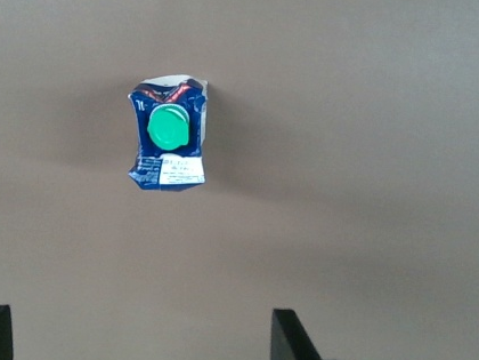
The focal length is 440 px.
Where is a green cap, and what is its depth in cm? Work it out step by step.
Pixel: (168, 127)
Edge pixels: (168, 104), (168, 150)
Size in the image = 150 − 104 = 46 px
True size ≈ 3.4 cm
Distance from the camera = focal length × true size ÷ size in the image = 440 × 3.4 ÷ 46 = 32.5 cm
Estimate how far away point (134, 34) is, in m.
0.507
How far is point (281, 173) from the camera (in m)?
0.532
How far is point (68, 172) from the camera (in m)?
0.550
